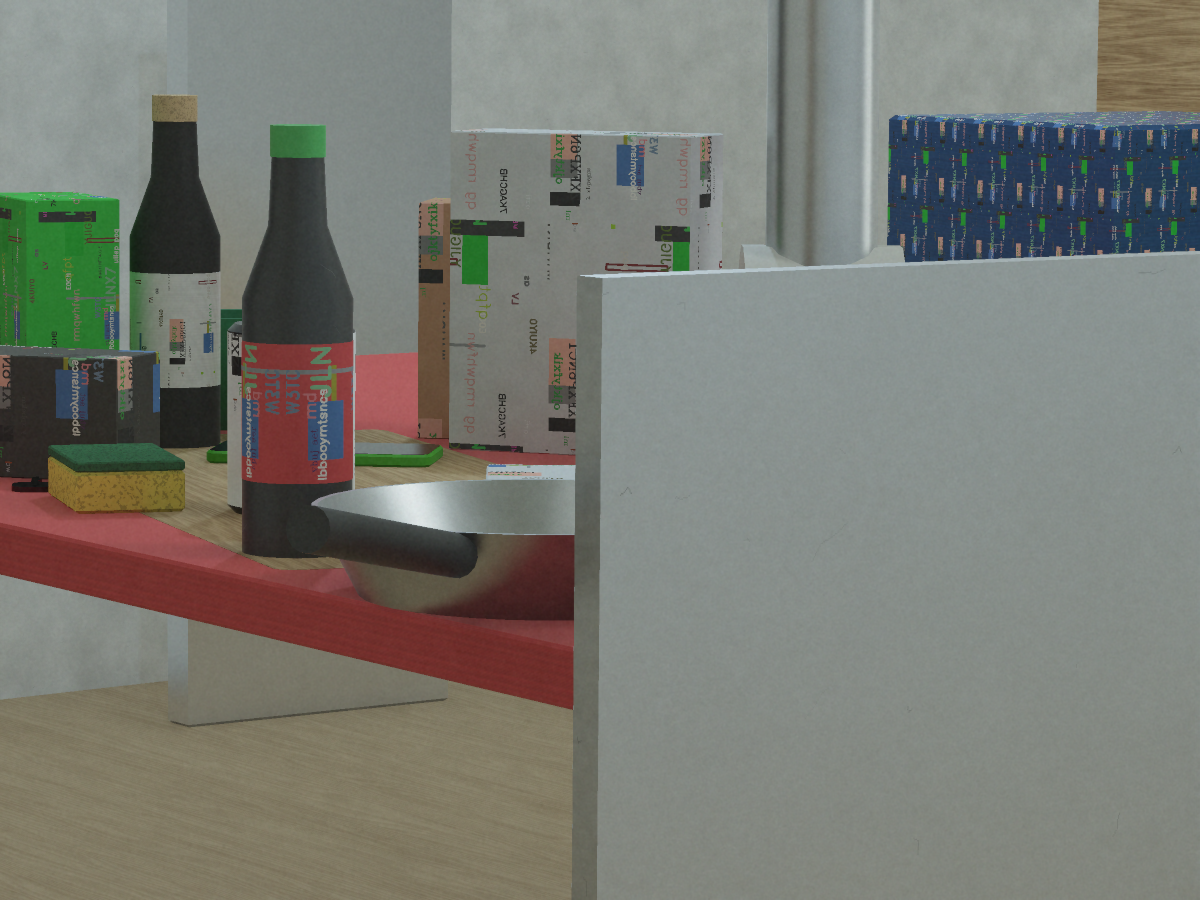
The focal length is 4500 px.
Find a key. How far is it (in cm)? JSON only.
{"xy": [30, 486], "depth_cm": 271.0}
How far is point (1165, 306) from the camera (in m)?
2.259
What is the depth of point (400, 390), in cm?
338.5
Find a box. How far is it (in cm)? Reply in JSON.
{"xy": [537, 250], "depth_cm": 293.4}
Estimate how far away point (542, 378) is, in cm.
294.1
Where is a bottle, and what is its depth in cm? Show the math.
Pixel: (178, 280)
Edge pixels: (130, 271), (220, 271)
Size in the image = 220 − 130 = 90 px
Actual size ≈ 5.9 cm
Depth = focal length × actual size ÷ size in the image = 4500 × 5.9 ÷ 90 = 295.0 cm
